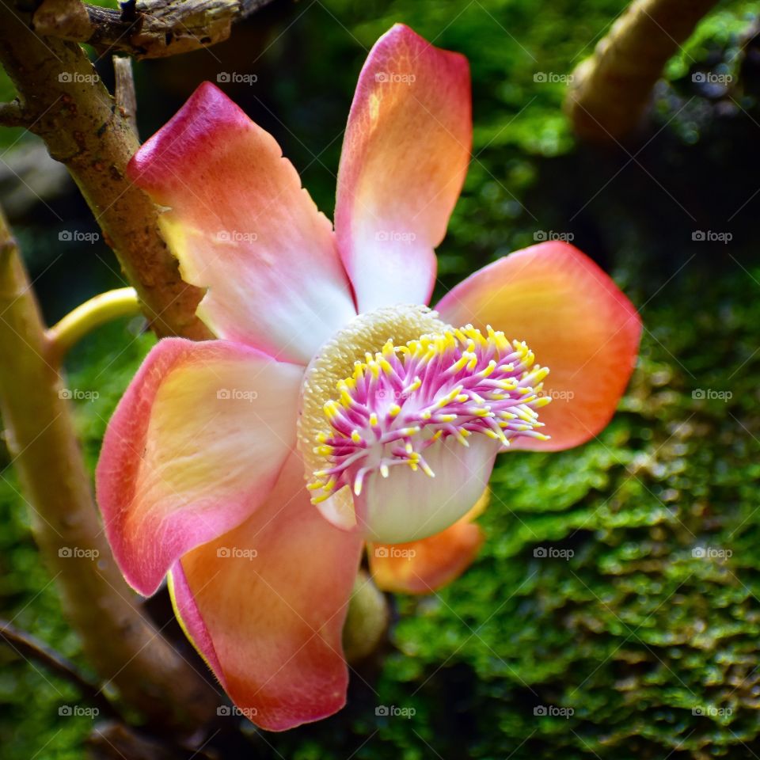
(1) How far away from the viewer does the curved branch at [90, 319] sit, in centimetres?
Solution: 19.7
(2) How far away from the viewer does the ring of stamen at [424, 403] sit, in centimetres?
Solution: 17.2
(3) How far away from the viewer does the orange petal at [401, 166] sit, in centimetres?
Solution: 18.7
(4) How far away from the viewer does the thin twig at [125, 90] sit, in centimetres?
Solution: 18.6
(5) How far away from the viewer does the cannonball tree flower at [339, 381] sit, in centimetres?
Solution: 17.4
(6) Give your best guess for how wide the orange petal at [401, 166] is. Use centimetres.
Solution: 1.9
